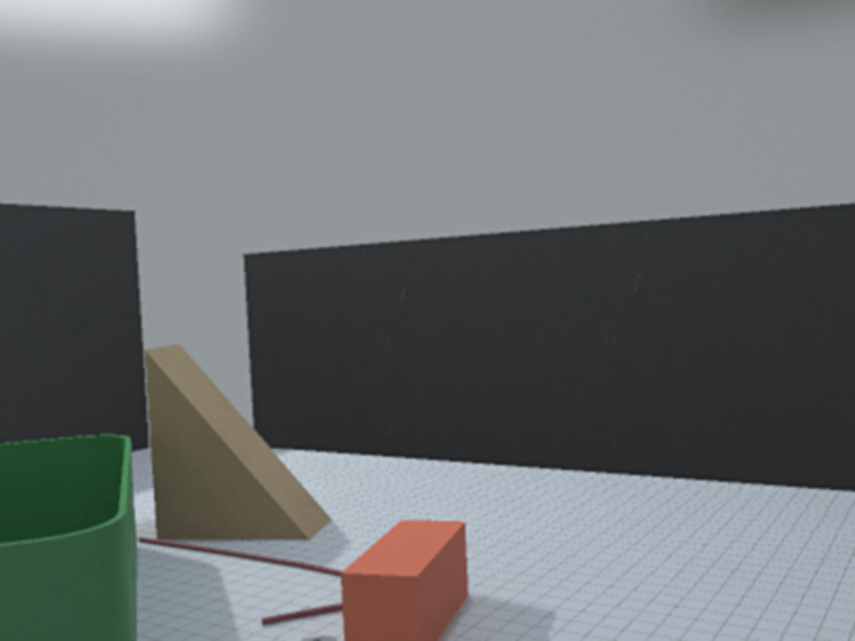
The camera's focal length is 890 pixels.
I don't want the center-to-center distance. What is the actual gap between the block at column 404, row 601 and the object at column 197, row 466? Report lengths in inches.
approx. 5.3 inches
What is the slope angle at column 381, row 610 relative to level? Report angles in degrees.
approx. 90°
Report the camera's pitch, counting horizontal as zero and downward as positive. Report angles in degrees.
approx. 2°
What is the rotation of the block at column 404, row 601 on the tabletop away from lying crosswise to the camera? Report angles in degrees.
approx. 74°
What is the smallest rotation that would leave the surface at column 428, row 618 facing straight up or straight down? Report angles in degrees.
approx. 90°
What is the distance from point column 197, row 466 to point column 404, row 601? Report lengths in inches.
approx. 11.0 inches
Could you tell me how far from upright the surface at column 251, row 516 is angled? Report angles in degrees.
approx. 0°
